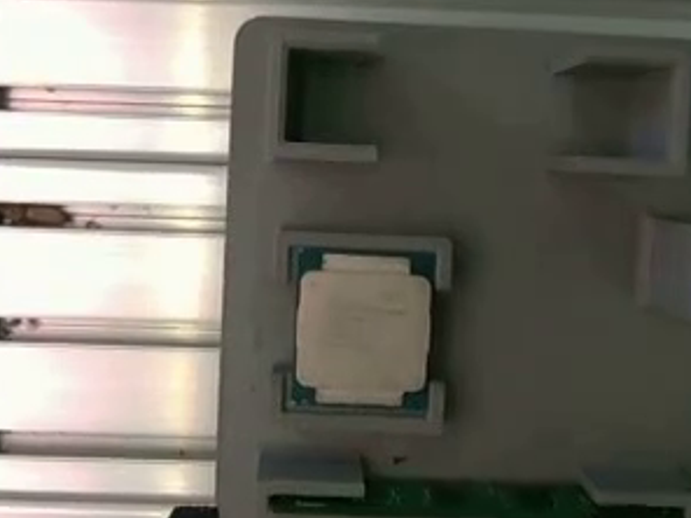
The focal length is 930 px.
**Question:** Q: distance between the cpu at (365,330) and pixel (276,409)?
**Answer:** 4.0 centimeters

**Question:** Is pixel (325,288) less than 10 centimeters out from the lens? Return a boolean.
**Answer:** false

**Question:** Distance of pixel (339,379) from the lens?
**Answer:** 30.4 centimeters

